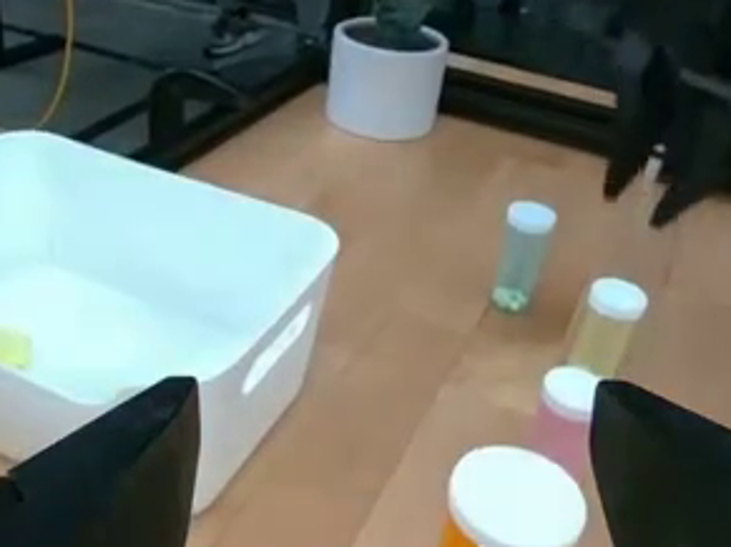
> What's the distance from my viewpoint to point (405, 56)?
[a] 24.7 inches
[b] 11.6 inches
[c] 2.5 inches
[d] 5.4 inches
a
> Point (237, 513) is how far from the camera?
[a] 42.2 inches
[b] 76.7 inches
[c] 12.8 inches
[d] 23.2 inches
c
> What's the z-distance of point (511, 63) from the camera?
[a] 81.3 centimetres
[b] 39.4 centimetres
a
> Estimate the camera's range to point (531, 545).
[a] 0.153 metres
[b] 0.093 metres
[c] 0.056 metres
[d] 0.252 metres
d
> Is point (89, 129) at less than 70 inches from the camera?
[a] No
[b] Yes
a
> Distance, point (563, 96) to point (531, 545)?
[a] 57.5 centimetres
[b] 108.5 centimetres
a
